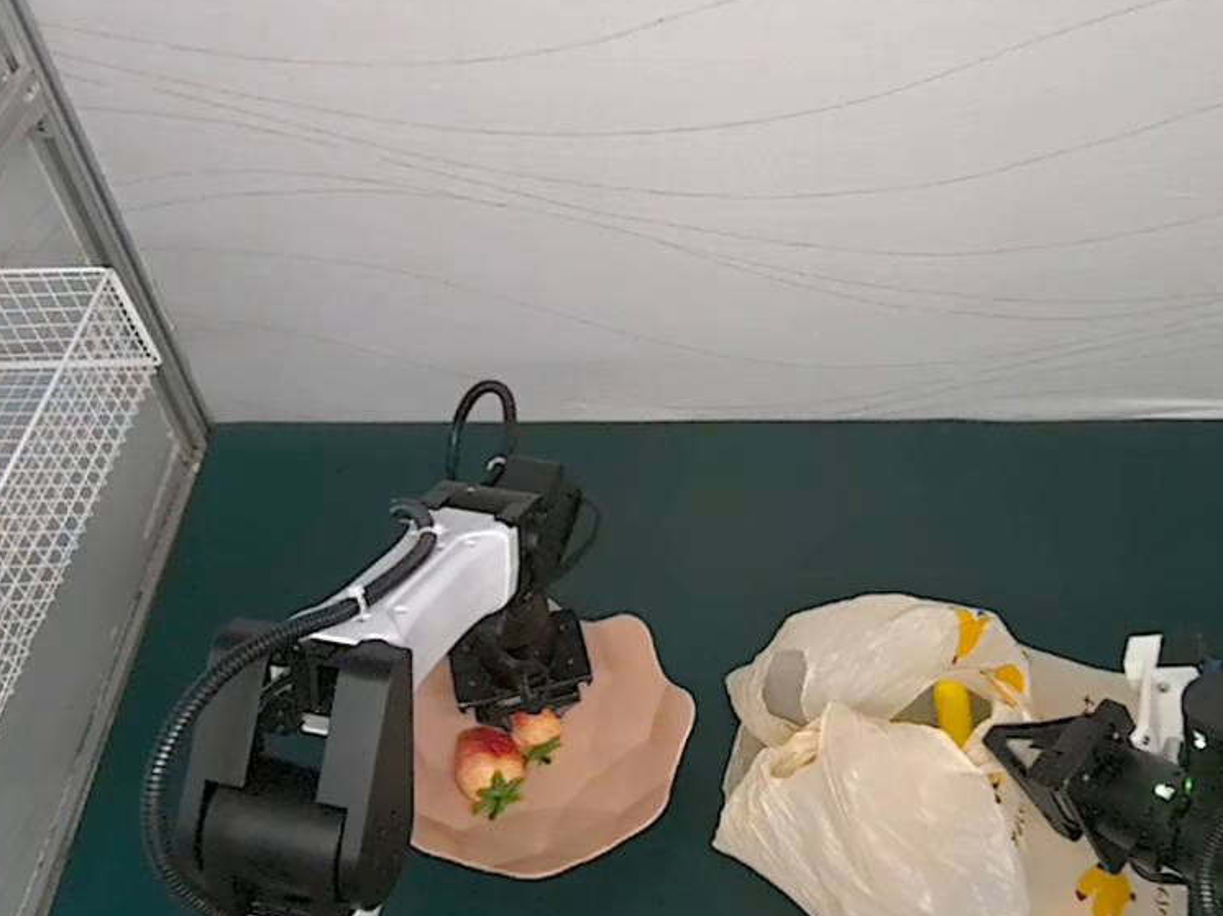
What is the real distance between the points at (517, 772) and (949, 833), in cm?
35.9
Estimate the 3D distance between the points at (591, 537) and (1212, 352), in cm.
70.2
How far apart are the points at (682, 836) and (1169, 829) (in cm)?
36.1
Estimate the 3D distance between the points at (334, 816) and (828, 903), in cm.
38.3
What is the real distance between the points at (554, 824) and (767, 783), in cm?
21.2
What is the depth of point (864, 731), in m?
0.78
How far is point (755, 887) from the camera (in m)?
0.86
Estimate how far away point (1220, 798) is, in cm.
61.3
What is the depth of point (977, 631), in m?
0.91
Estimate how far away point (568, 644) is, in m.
0.92
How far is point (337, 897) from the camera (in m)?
0.55
